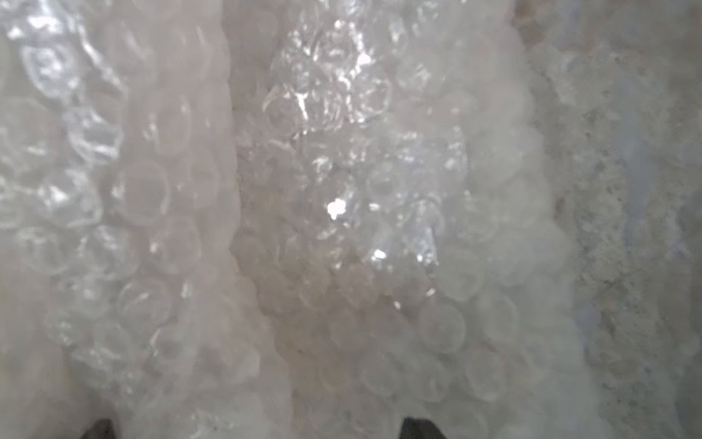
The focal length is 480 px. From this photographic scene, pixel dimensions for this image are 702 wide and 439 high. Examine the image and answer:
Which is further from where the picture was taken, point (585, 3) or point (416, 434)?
point (585, 3)

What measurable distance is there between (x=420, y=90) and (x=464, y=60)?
0.042 feet

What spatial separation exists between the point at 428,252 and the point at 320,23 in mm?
57

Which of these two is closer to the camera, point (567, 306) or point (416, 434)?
point (416, 434)

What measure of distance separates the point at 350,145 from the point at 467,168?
0.029 metres

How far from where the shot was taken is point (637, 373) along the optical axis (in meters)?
0.134

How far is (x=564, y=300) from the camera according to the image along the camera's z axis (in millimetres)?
130

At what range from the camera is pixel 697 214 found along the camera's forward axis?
132 millimetres

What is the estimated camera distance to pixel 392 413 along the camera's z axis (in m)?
0.127

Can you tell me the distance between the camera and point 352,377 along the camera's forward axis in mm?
125

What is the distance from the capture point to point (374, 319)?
0.124 metres

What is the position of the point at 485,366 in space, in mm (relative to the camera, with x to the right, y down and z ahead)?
(30, 32, 129)

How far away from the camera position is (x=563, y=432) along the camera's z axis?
5.23 inches

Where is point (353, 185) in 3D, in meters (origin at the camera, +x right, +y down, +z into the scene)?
(0.000, -0.008, 0.118)

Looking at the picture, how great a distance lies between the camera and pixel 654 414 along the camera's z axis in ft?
0.443

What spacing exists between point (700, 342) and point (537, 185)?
5.0cm

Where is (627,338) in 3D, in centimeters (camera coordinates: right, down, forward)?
(6.3, 2.5, 13.3)

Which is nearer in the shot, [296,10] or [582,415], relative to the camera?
[296,10]

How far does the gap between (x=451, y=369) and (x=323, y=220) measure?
4.6cm

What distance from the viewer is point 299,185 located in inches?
4.54

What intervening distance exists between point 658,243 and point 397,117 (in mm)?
68
